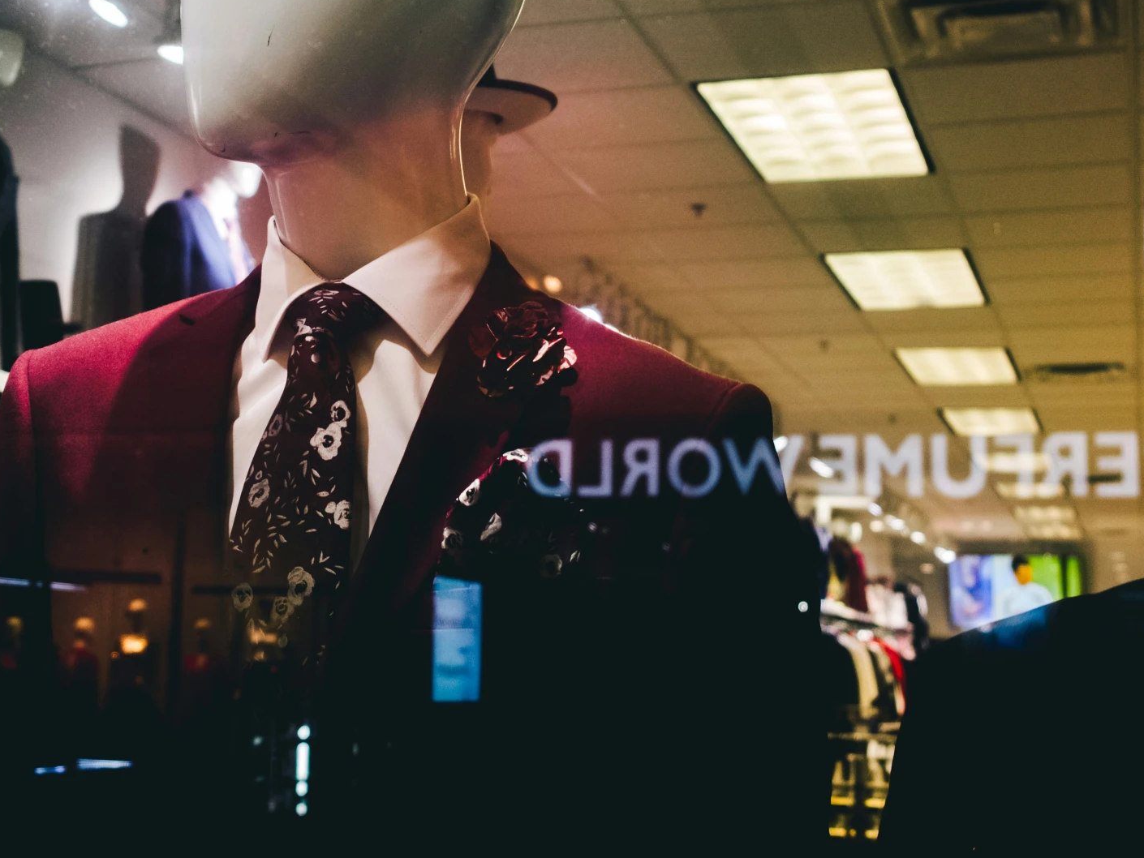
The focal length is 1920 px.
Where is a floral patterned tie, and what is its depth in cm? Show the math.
Location: (306, 477)
Edges: (277, 647), (339, 282)
Size in pixels = sqrt((339 - 277)^2 + (647 - 282)^2) = 370 px
Actual size: about 27.6 cm
Depth = focal length * actual size / size in pixels = 1920 * 27.6 / 370 = 143.2 cm
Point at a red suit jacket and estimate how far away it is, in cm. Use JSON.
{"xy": [559, 639], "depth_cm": 138.6}
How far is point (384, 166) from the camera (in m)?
1.471
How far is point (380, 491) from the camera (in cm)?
142.8
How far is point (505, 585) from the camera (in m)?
1.391
